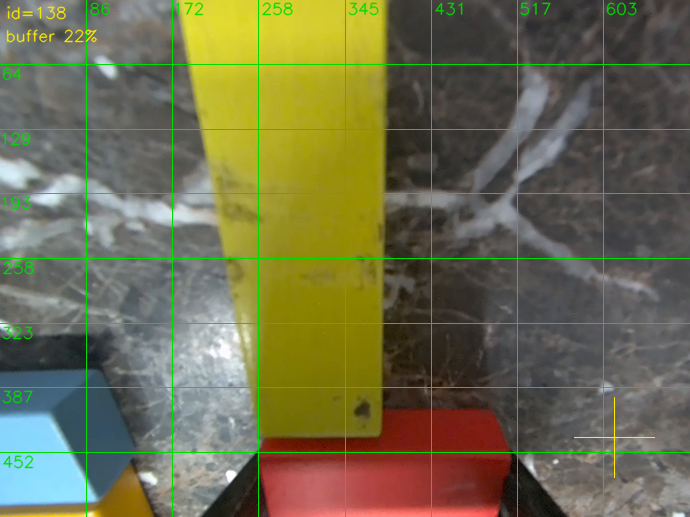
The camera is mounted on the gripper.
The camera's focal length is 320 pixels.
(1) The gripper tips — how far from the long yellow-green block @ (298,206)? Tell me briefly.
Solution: From the fingertips, the distance to the long yellow-green block @ (298,206) comes to 75 millimeters.
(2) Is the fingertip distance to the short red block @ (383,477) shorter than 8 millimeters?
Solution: No.
